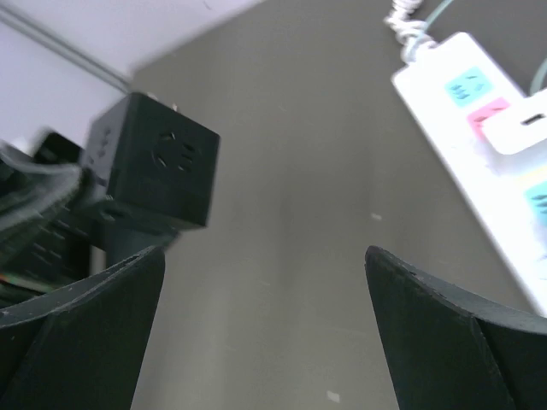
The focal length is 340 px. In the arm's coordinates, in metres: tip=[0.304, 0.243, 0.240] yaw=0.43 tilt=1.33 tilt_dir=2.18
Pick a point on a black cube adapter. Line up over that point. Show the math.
Black cube adapter: at (149, 158)
Spot straight below the gripper: (407, 303)
Gap right in the picture ≈ -0.048 m
Gap up in the picture ≈ 0.049 m
Picture right, in the arm's axes = (cos(yaw), sin(yaw)) = (cos(0.43), sin(0.43)) = (0.909, 0.417)
Picture up, in the arm's axes = (-sin(yaw), cos(yaw)) = (-0.417, 0.909)
Move = gap right · picture right + gap up · picture up = -0.048 · (0.909, 0.417) + 0.049 · (-0.417, 0.909) = (-0.064, 0.025) m
New position = tip + move = (0.304, 0.243) + (-0.064, 0.025) = (0.240, 0.268) m
Distance to move = √((-0.064)² + 0.025²) = 0.069 m
Lined up already (within 0.02 m)? 0.069 ≥ 0.02, so no
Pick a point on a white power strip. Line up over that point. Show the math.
White power strip: at (455, 87)
Spot straight below the gripper: (407, 303)
Gap right in the picture ≈ 0.084 m
Gap up in the picture ≈ 0.189 m
Picture right, in the arm's axes = (cos(yaw), sin(yaw)) = (cos(0.43), sin(0.43)) = (0.909, 0.417)
Picture up, in the arm's axes = (-sin(yaw), cos(yaw)) = (-0.417, 0.909)
Move = gap right · picture right + gap up · picture up = 0.084 · (0.909, 0.417) + 0.189 · (-0.417, 0.909) = (-0.002, 0.207) m
New position = tip + move = (0.304, 0.243) + (-0.002, 0.207) = (0.302, 0.450) m
Distance to move = √((-0.002)² + 0.207²) = 0.207 m
Lined up already (within 0.02 m)? 0.207 ≥ 0.02, so no
